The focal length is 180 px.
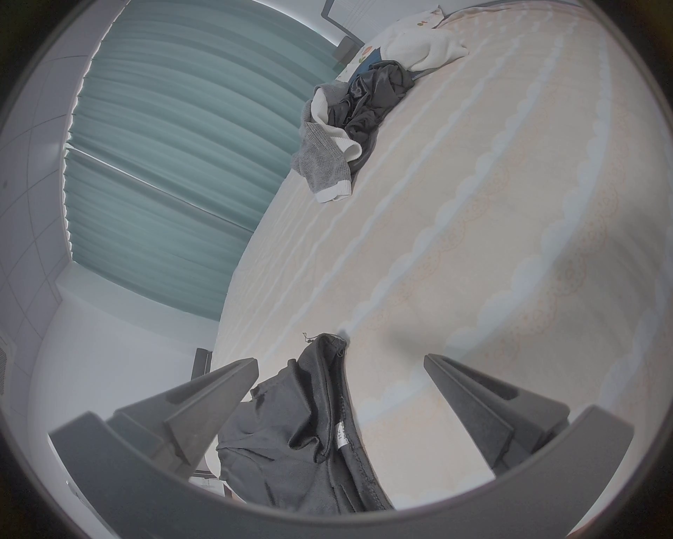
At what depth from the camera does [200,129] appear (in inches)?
38.53

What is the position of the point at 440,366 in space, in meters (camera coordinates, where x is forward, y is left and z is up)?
(0.072, -0.049, -0.045)

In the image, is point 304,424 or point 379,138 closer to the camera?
point 304,424

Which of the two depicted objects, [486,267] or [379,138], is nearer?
[486,267]

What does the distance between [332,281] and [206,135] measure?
65.68 inches

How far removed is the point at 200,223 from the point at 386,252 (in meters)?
1.918

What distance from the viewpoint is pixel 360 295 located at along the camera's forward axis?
177 millimetres

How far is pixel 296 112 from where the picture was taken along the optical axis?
43.30 inches

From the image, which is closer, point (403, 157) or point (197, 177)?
point (403, 157)

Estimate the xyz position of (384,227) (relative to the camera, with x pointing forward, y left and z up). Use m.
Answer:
(0.184, -0.050, 0.044)

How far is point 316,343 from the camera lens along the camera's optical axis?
161 millimetres

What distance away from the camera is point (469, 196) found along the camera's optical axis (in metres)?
0.116

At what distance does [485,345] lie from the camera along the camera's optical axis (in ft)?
0.260

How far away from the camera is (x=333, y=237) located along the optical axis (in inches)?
10.29

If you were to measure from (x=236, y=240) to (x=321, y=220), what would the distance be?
1.677m

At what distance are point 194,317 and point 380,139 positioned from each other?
2.955 meters

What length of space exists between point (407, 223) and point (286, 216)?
1.500 feet

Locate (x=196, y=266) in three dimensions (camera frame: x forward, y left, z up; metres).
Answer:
(1.736, 1.573, 0.037)

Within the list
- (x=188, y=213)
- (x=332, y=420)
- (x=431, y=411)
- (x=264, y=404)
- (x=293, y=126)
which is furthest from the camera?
(x=188, y=213)

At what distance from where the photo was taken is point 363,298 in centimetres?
17.2

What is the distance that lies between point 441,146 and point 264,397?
39.6 cm

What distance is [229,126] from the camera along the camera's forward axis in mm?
1039

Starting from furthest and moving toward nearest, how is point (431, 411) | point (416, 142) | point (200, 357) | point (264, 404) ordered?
point (200, 357) → point (264, 404) → point (416, 142) → point (431, 411)
